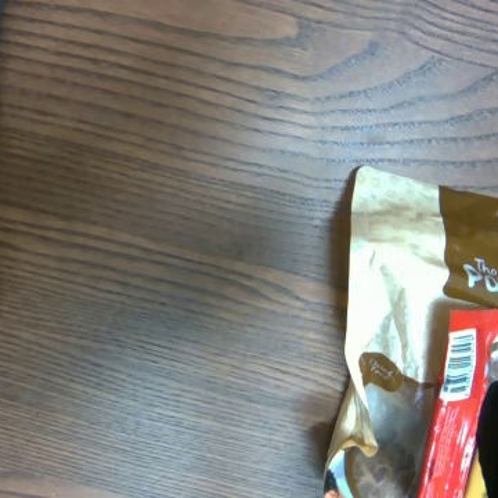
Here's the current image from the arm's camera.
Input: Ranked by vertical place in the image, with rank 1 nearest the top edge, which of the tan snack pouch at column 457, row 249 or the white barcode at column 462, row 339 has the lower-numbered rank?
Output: the tan snack pouch
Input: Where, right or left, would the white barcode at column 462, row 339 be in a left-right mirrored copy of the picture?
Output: left
